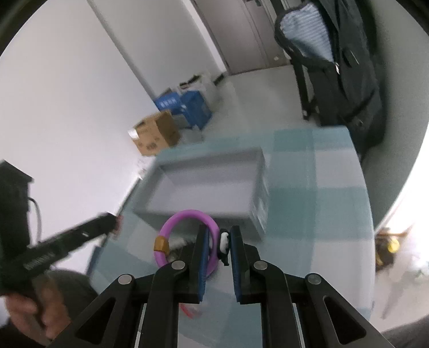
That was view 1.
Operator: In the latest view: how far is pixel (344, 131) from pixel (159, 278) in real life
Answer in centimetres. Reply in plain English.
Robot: Best guess: 33.1 centimeters.
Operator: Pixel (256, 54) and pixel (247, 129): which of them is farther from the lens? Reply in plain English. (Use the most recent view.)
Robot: Pixel (256, 54) is deeper.
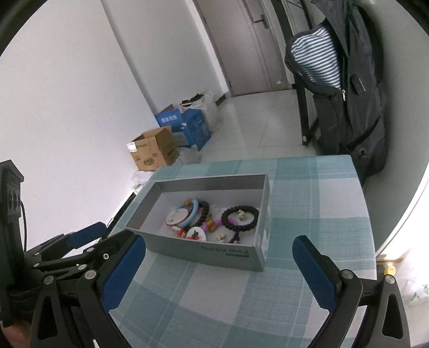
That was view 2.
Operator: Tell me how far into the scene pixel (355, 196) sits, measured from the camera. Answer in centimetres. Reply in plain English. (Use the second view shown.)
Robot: Somewhere near 18.7 centimeters.
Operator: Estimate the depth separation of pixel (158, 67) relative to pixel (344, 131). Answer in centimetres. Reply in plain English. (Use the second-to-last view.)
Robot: That's about 105.8 centimeters.
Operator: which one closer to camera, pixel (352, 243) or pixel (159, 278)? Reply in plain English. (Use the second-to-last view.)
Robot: Looks like pixel (159, 278).
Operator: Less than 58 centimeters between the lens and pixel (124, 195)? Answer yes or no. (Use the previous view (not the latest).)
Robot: no
